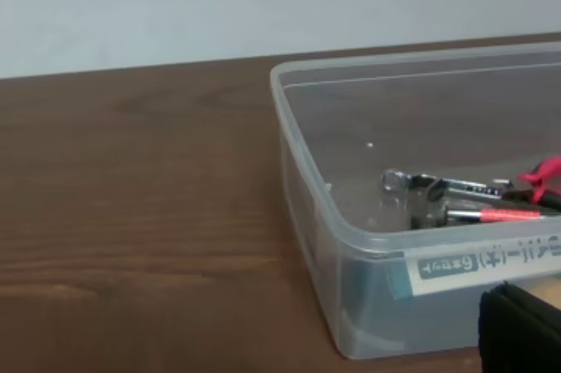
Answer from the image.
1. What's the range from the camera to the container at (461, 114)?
39.5 centimetres
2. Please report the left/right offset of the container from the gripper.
18.1 centimetres to the right
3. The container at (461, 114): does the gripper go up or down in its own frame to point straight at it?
down
